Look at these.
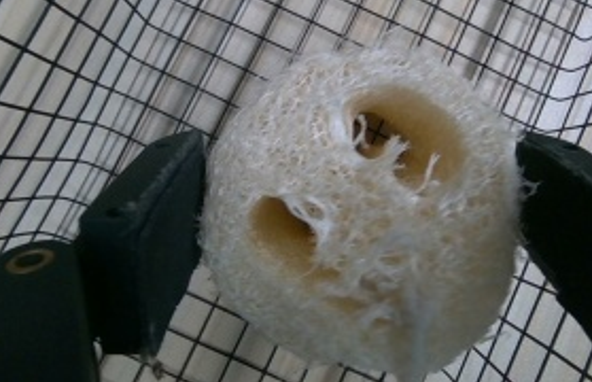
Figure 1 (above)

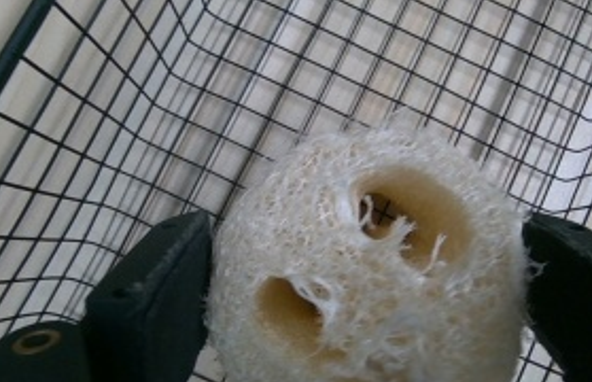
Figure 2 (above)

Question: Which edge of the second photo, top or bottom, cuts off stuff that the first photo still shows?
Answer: bottom

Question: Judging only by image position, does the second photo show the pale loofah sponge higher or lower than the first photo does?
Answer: lower

